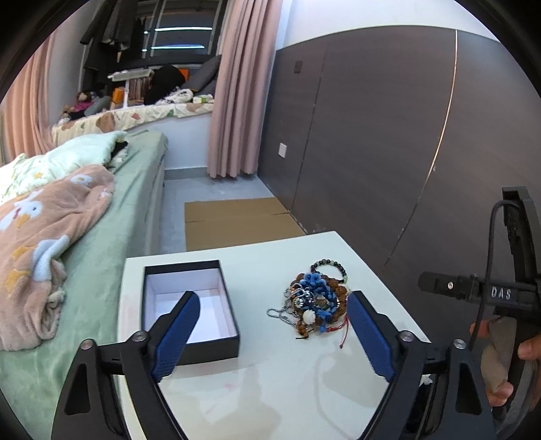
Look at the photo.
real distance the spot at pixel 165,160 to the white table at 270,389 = 173 cm
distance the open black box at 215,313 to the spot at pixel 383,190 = 71 cm
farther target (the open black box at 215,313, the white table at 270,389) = the open black box
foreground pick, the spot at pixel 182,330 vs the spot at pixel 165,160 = the spot at pixel 182,330
